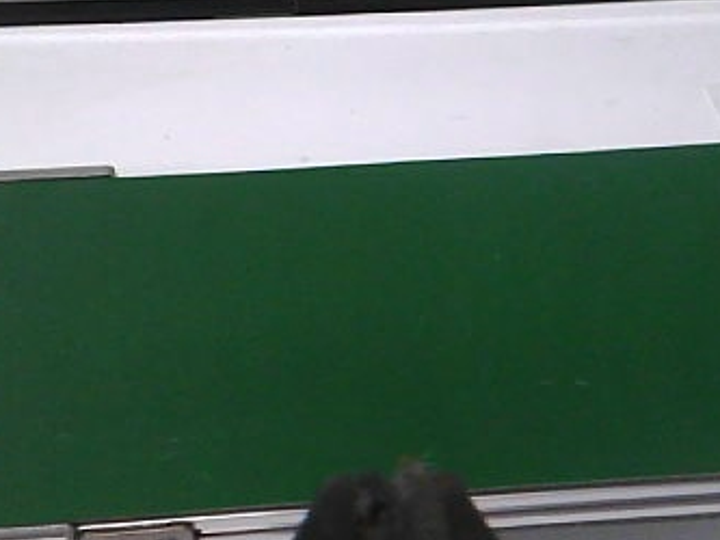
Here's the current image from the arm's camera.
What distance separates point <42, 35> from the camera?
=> 59.9 cm
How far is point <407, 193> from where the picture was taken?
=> 42.0 cm
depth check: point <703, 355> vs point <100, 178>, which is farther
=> point <100, 178>
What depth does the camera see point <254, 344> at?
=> 37.0 cm
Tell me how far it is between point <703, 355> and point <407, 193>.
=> 12.9 cm
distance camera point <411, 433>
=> 34.4 cm
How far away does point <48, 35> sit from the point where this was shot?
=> 59.9 cm
